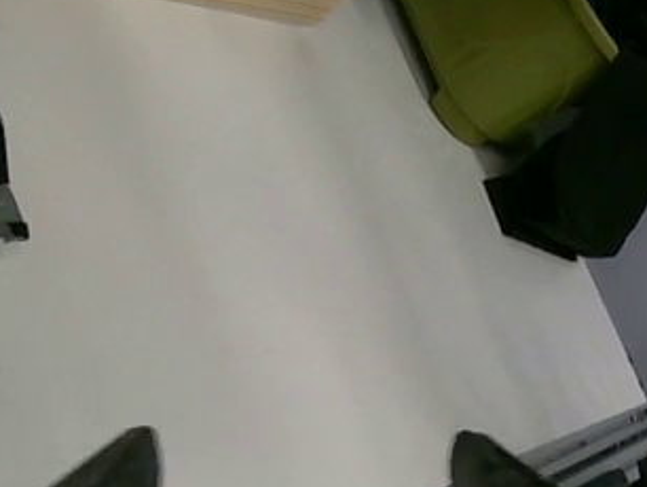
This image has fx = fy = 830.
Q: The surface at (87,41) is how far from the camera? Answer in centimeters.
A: 54.9
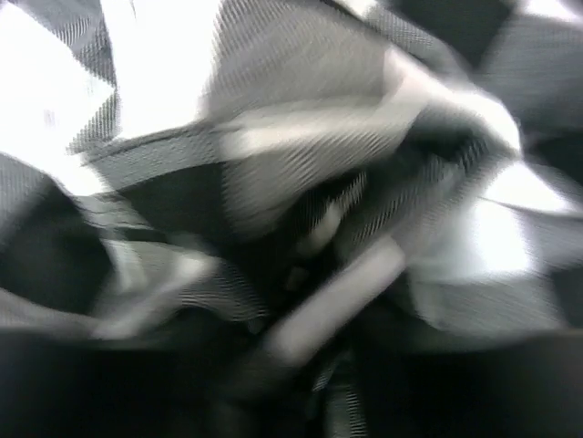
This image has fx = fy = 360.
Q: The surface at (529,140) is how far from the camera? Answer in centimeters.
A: 14.0
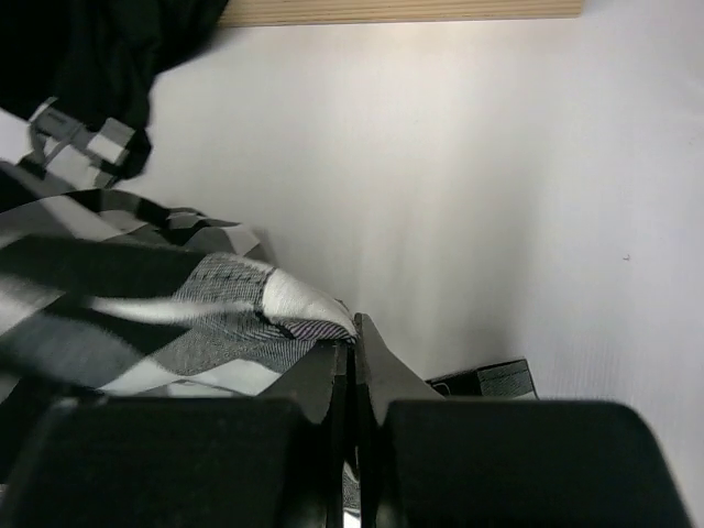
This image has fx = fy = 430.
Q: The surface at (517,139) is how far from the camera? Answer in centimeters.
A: 37.3
